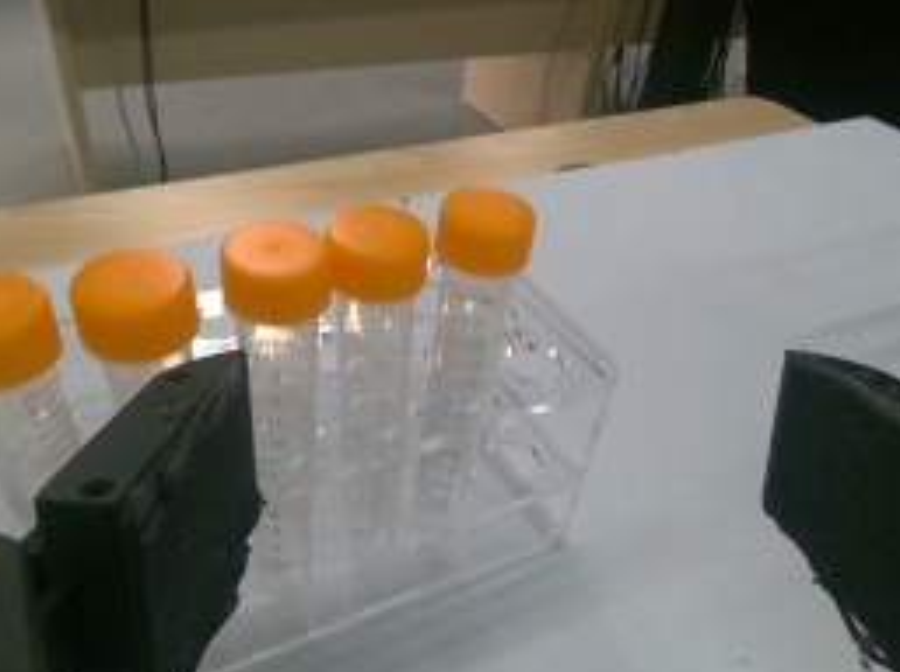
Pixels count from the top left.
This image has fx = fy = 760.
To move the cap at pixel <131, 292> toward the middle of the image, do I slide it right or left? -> Right
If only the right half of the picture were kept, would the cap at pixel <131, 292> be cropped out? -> Yes
